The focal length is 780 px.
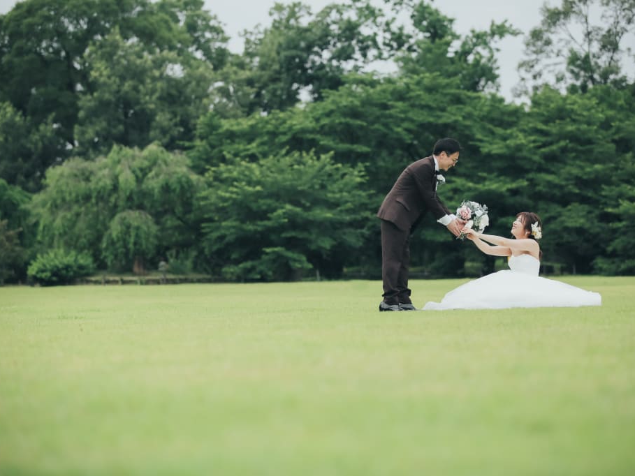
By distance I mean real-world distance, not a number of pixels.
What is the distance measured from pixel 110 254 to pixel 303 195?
9.12 m

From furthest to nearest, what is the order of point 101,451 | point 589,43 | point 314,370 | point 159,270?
point 589,43, point 159,270, point 314,370, point 101,451

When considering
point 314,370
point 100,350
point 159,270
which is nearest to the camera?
point 314,370

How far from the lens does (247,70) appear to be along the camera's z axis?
4889 centimetres

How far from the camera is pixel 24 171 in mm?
47923

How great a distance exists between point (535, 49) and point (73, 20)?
96.1 feet

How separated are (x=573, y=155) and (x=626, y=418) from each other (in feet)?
120

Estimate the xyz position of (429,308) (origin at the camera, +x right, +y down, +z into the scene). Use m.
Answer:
(1.60, 1.00, 11.07)

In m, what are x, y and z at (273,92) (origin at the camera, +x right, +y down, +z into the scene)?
(-2.78, -9.22, 49.18)

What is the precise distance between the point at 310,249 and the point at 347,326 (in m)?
28.8

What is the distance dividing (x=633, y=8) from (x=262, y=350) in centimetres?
4691

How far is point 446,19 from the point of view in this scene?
46.9 meters

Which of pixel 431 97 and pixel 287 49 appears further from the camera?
pixel 287 49

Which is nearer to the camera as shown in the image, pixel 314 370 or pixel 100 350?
pixel 314 370

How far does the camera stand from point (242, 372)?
4981 mm

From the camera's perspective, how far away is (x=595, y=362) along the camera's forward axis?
516 cm

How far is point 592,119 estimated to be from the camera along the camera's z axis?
38155 mm

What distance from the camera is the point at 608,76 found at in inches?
1811

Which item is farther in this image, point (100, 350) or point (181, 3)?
point (181, 3)

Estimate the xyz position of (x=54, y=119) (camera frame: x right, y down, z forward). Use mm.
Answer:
(-16866, -7583, 49912)

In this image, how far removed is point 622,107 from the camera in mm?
41410

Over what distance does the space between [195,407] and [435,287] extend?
64.2 ft

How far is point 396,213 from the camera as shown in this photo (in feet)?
35.0
